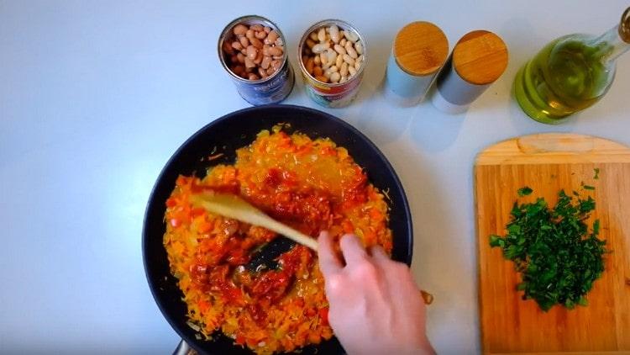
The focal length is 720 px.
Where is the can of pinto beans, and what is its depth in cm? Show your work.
Location: (256, 60)
Edges: (237, 18), (276, 103)
Apparent size = √((276 - 237)² + (103 - 18)²) = 94 px
Physical size ≈ 10.0 cm
Distance = focal length · physical size / apparent size = 720 · 10.0 / 94 = 76.6 cm
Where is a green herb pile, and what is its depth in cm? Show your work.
Location: (553, 249)
Edges: (530, 188), (571, 308)
Apparent size = √((571 - 530)² + (308 - 188)²) = 127 px
Physical size ≈ 14.0 cm
Distance = focal length · physical size / apparent size = 720 · 14.0 / 127 = 79.4 cm
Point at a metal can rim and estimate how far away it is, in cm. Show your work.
Location: (243, 21)
Edges: (221, 31), (284, 63)
Apparent size = √((284 - 221)² + (63 - 31)²) = 71 px
Physical size ≈ 7.5 cm
Distance = focal length · physical size / apparent size = 720 · 7.5 / 71 = 76.1 cm
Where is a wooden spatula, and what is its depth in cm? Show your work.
Location: (259, 219)
Edges: (196, 194), (433, 297)
Apparent size = √((433 - 196)² + (297 - 194)²) = 258 px
Physical size ≈ 28.0 cm
Distance = focal length · physical size / apparent size = 720 · 28.0 / 258 = 78.1 cm
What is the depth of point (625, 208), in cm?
81.6
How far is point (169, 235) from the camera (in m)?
0.806
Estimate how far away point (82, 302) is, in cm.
84.7
